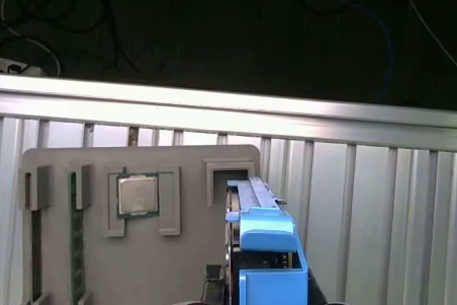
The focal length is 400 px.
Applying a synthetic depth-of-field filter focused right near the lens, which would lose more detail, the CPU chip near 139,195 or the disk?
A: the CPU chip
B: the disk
A

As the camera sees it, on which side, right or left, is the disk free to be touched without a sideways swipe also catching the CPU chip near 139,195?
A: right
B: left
A

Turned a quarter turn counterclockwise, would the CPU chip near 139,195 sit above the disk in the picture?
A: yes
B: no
B

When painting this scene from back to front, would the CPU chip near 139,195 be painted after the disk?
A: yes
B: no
B

